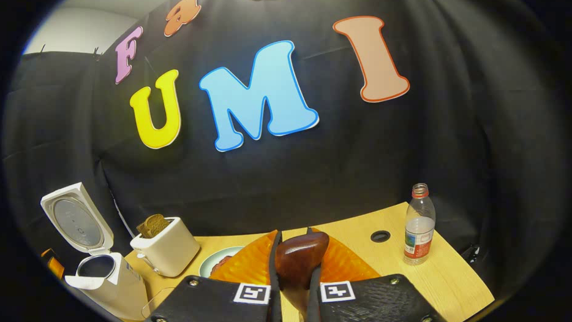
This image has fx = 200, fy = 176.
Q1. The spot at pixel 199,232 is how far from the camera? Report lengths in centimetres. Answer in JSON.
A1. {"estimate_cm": 74.4}

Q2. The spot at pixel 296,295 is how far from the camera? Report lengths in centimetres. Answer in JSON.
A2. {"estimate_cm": 9.3}

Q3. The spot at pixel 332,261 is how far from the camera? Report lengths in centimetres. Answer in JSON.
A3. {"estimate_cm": 9.8}

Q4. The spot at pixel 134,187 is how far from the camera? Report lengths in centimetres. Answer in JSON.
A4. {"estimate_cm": 77.6}

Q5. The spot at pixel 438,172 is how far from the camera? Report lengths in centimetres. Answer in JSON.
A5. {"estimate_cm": 48.4}

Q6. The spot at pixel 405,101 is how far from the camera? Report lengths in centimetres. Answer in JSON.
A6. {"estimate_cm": 45.8}

